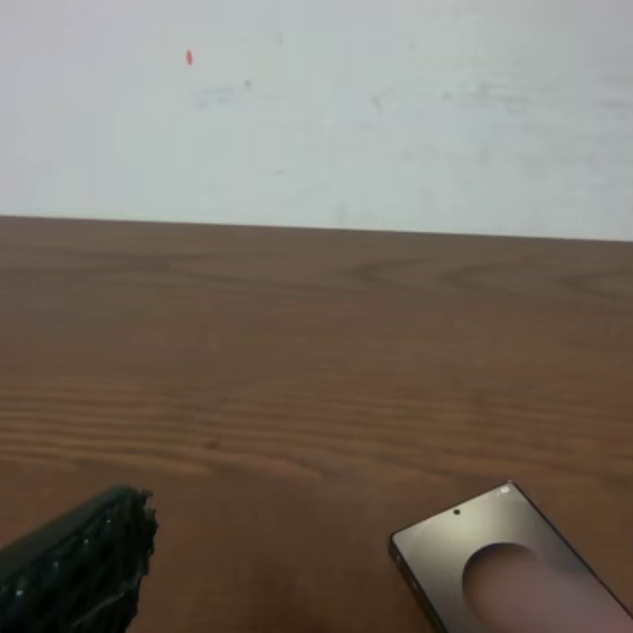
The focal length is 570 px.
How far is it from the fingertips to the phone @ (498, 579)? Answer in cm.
19.8

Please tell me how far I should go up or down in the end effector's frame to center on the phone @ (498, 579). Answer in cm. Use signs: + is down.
15.5

